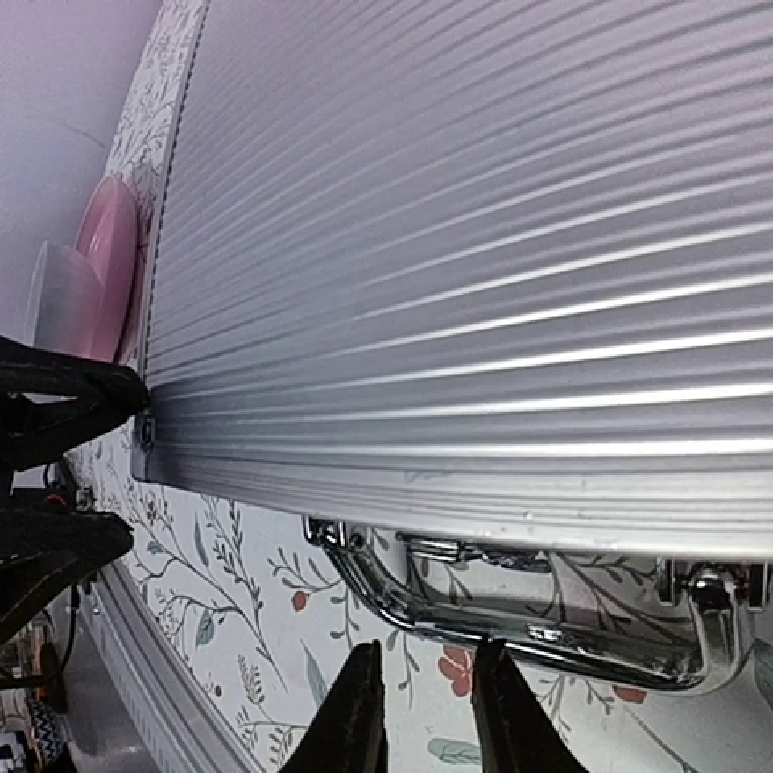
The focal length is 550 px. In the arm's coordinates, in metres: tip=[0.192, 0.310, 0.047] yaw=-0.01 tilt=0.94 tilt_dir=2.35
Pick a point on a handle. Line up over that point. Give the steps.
Handle: at (546, 620)
Going straight down, the gripper lands at: (526, 625)
Gap right in the image ≈ 0.004 m
Gap up in the image ≈ 0.001 m
Image right, in the arm's axes = (cos(yaw), sin(yaw)) = (cos(-0.01), sin(-0.01)) = (1.000, -0.010)
Image up, in the arm's axes = (-sin(yaw), cos(yaw)) = (0.010, 1.000)
Move = gap right × image right + gap up × image up = 0.004 × (1.000, -0.010) + 0.001 × (0.010, 1.000) = (0.004, 0.001) m
Target = tip + move = (0.192, 0.310) + (0.004, 0.001) = (0.196, 0.311) m
Length of the move = √(0.004² + 0.001²) = 0.004 m
Already lined up (within 0.02 m)? 0.004 < 0.02, so yes
